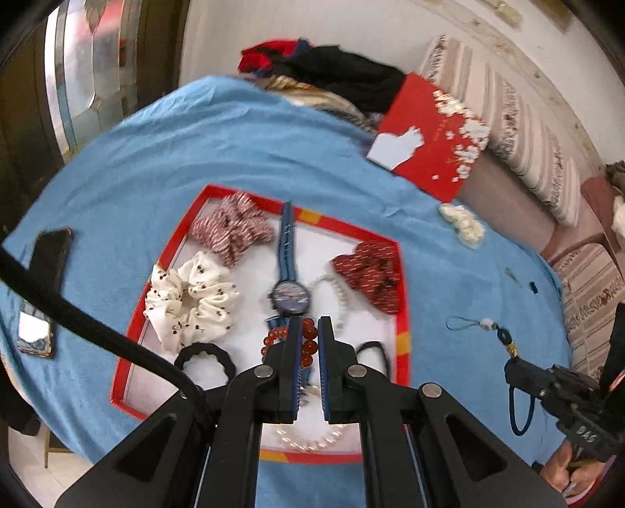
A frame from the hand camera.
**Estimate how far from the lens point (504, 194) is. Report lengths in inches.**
Approx. 20.4 in.

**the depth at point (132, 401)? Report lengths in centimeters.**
Approx. 13.9 cm.

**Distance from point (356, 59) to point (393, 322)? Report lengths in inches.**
Approx. 28.0 in.

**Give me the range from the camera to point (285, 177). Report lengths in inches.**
Approx. 13.7 in.

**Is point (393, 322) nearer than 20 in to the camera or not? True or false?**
True.

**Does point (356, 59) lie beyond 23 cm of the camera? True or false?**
True.

